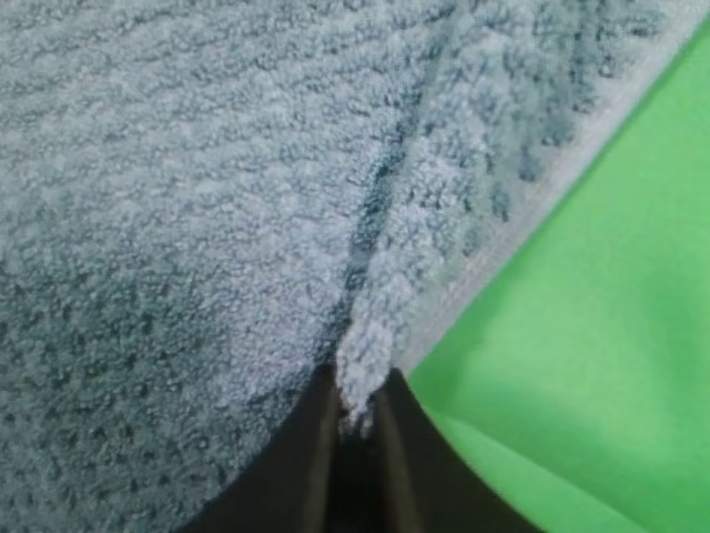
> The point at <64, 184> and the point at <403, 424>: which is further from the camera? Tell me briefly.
Probably the point at <64, 184>.
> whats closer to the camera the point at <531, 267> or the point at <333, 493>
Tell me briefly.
The point at <333, 493> is closest.
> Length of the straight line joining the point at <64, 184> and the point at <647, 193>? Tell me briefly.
That's roughly 5.0 inches.
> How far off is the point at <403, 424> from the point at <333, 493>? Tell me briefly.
0.7 inches
